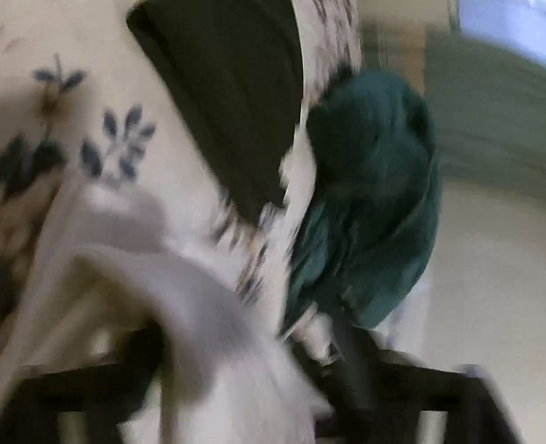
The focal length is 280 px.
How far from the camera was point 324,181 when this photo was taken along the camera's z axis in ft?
1.971

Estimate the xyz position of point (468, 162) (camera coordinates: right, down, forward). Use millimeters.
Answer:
(1110, -342, 1242)

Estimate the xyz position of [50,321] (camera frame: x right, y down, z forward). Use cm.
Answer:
(-11.3, 5.0, 10.0)

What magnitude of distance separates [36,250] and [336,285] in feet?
2.164

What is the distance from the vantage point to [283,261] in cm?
49.5

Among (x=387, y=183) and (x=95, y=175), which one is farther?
(x=387, y=183)

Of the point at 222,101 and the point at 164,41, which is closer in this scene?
the point at 164,41

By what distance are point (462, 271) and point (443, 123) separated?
0.731 meters

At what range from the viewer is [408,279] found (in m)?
0.760

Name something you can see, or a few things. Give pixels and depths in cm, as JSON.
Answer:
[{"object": "crumpled teal garment", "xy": [374, 195], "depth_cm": 60.6}]

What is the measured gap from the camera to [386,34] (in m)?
0.931

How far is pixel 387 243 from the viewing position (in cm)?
74.0

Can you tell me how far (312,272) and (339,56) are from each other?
58.9cm

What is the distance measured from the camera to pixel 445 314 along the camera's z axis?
934 millimetres

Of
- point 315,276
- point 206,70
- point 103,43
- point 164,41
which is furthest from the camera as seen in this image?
point 315,276

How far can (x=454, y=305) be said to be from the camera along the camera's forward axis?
95.1 cm

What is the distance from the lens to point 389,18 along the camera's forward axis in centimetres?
86.5

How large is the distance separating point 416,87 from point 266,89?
45.82 inches
